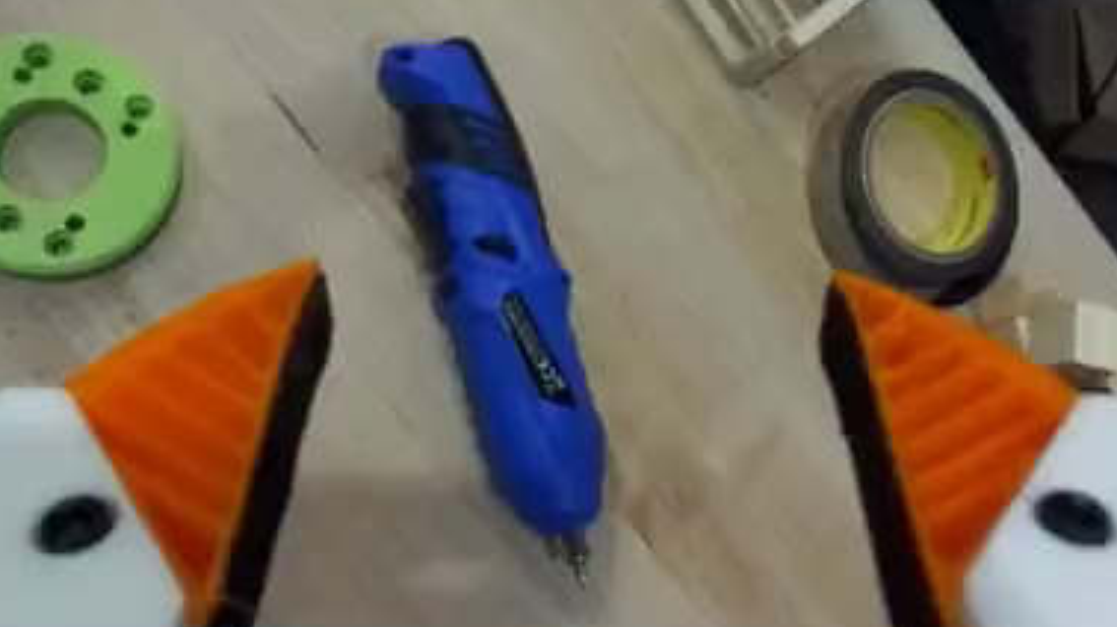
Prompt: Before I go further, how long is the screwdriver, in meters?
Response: about 0.226 m

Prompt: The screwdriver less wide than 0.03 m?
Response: no

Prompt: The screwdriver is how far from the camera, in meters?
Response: about 0.415 m

